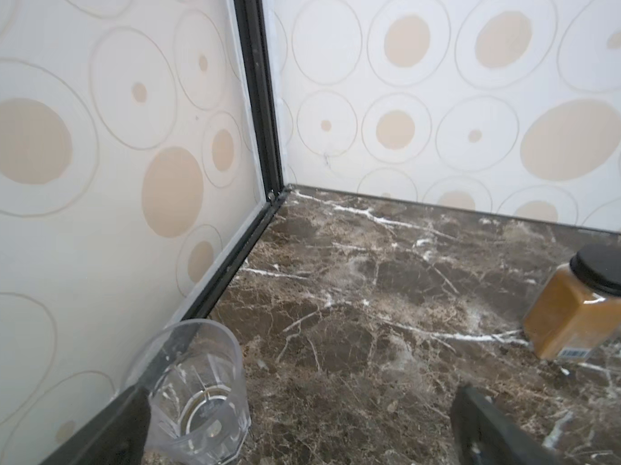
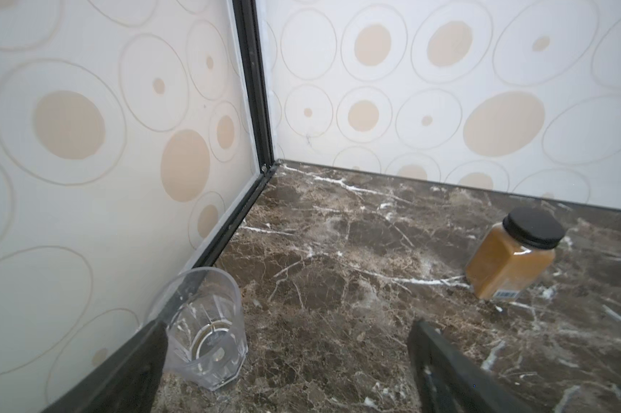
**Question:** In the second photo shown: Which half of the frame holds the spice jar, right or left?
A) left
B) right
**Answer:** B) right

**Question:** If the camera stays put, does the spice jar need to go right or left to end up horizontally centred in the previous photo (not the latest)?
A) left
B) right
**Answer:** A) left

